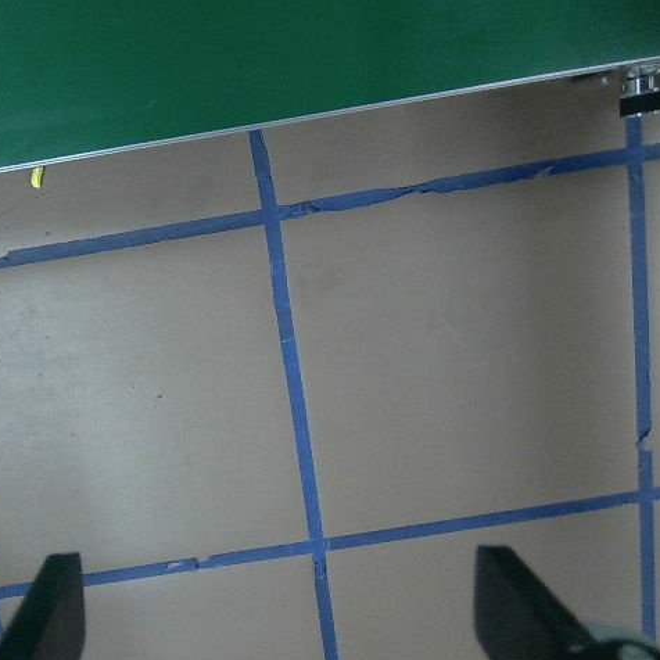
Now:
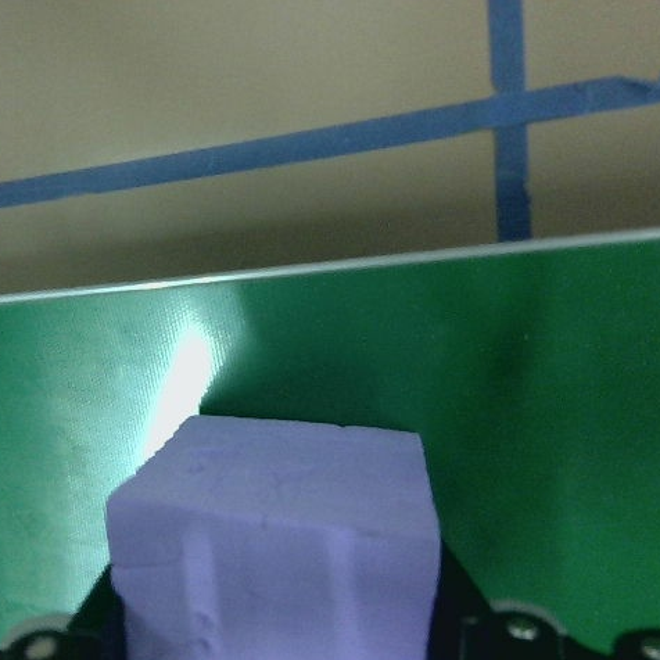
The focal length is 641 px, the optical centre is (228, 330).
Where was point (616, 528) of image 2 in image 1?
out of view
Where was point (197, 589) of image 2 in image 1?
out of view
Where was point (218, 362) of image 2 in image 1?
out of view
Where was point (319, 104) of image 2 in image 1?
out of view
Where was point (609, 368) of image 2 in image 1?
out of view
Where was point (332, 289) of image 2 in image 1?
out of view
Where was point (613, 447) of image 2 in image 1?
out of view
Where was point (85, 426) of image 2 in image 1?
out of view
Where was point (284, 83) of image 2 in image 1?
out of view
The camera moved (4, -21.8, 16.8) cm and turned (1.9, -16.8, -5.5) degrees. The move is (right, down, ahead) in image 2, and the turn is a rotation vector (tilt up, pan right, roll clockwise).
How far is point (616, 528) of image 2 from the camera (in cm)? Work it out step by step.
Same point in image 1: out of view, so can't triangulate
Depth by eye ≈ 14.7 cm
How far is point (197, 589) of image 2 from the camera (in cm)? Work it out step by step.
Same point in image 1: out of view, so can't triangulate
Depth by eye ≈ 12.4 cm
